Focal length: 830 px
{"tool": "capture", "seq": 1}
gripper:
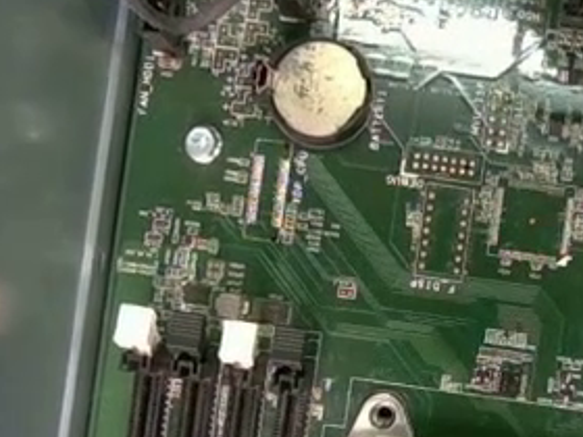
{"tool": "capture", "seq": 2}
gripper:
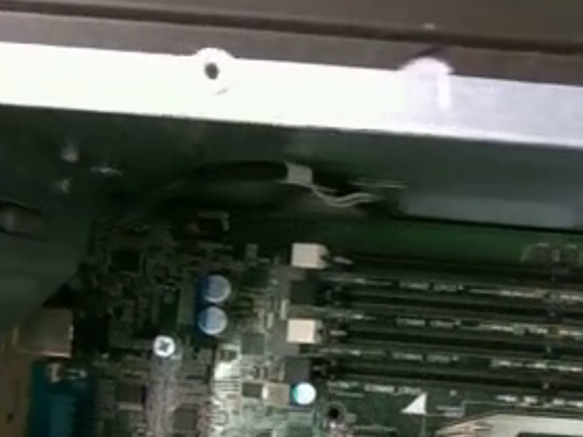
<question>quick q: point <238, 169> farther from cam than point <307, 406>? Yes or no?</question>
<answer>No</answer>
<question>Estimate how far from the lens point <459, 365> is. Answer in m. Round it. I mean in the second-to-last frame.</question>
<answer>0.17 m</answer>
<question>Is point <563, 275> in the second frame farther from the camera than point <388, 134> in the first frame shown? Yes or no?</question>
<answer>Yes</answer>
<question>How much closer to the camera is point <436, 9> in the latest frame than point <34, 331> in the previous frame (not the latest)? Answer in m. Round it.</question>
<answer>0.07 m</answer>
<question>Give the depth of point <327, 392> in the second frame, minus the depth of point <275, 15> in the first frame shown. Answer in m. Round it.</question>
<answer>0.05 m</answer>
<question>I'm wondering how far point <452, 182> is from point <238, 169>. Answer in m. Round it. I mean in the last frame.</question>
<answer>0.05 m</answer>
